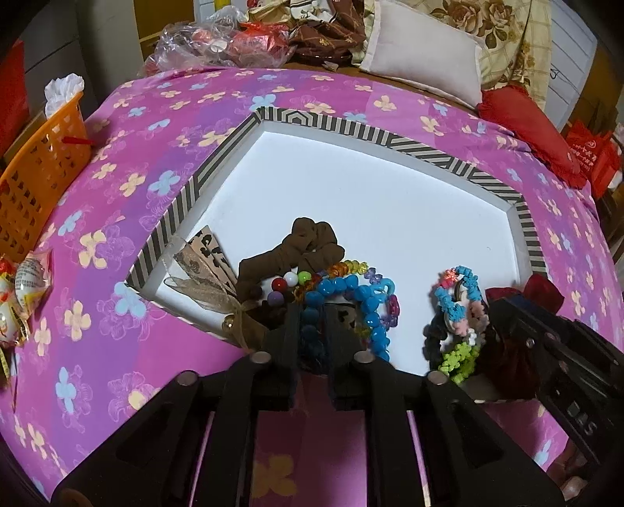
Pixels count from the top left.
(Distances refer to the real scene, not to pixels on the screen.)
Prompt: Any idea how far the point at (443, 119) is from the point at (198, 318)? A rough figure will do. Tell me briefly.
Response: Approximately 46 centimeters.

Prompt: Any idea how far the point at (148, 180) is from the point at (227, 204)? A rough figure will do. Tell me briefly.
Response: Approximately 12 centimeters.

Prompt: Any idea how far the point at (368, 193) is from the point at (402, 137)? A rough figure will do. Tell me briefly.
Response: Approximately 8 centimeters.

Prompt: Determine whether the point at (198, 318) is located at a distance greater than 30 centimeters from the camera. Answer yes or no.
Response: no

